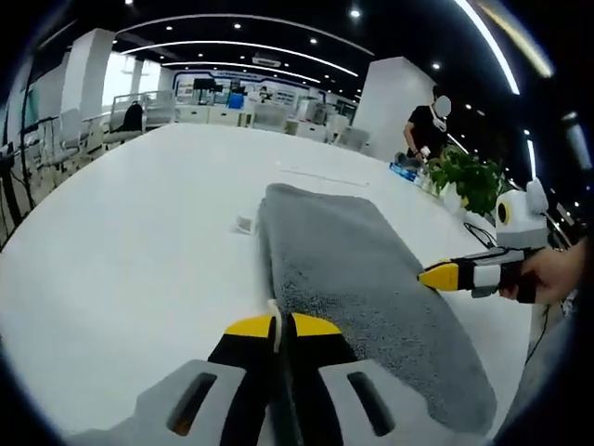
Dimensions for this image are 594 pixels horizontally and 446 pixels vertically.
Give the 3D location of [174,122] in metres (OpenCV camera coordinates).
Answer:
(-1.492, -1.327, 1.946)

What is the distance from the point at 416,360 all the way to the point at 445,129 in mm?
1901

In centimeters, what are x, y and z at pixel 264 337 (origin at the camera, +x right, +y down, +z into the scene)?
(-1.2, 5.1, 7.9)

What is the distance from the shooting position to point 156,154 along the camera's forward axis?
341 millimetres

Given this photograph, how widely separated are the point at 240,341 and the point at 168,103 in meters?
2.835

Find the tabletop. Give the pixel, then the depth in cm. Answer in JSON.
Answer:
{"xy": [121, 241], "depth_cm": 13.7}

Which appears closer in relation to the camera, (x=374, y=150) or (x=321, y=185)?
(x=321, y=185)

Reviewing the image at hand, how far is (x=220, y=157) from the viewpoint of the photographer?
386mm

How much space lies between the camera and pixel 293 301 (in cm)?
12.2

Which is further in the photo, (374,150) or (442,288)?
(374,150)

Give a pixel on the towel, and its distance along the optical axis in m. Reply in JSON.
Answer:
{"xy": [362, 268], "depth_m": 0.159}

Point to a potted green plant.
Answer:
(464,176)

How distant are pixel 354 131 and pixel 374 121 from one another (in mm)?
864

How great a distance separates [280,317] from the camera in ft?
0.367

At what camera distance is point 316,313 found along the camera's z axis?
118mm

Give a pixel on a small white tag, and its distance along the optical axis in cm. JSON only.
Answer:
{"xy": [243, 225], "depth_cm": 20.9}

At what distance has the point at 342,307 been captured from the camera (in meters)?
0.125

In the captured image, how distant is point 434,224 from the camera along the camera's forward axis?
0.388 meters

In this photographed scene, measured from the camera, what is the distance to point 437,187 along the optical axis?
618 millimetres

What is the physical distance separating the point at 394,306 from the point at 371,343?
0.044 meters

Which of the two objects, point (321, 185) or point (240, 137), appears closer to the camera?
point (321, 185)
